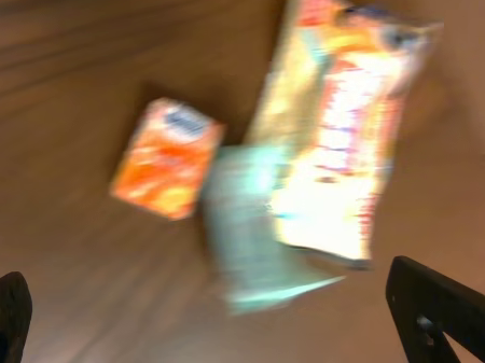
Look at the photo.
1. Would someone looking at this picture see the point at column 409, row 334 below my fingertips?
Yes.
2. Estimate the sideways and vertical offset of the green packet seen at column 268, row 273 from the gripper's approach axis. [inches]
It's 2.1 in right and 4.6 in down in the gripper's frame.
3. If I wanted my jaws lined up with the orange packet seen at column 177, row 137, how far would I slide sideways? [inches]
Around 0.7 in left.
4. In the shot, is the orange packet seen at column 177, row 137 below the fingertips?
No.
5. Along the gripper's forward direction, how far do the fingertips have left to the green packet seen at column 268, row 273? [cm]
14.3 cm or so.
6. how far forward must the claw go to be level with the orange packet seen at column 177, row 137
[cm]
Around 16.2 cm to go.
